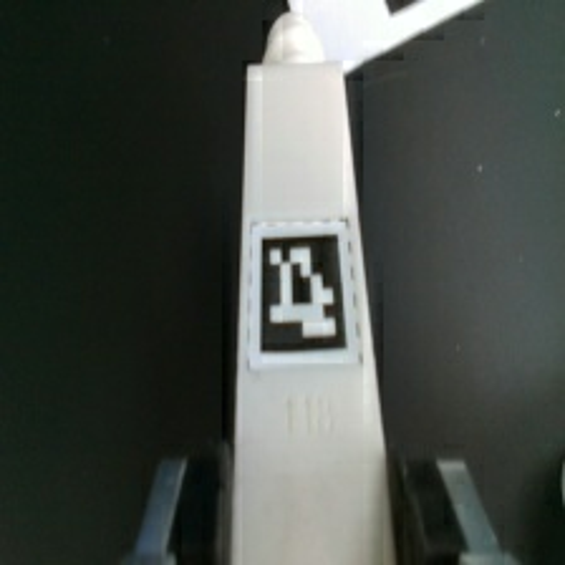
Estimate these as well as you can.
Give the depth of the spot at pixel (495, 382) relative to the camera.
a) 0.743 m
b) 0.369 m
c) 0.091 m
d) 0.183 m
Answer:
d) 0.183 m
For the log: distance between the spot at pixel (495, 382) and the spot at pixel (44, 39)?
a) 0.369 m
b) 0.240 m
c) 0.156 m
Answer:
b) 0.240 m
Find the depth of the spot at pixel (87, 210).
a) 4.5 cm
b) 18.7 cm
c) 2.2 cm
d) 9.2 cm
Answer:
b) 18.7 cm
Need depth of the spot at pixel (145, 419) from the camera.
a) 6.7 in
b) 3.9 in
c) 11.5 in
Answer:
a) 6.7 in
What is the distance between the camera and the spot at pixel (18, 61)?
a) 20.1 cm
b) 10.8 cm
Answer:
a) 20.1 cm
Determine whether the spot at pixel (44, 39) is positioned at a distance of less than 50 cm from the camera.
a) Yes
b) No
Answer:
a) Yes
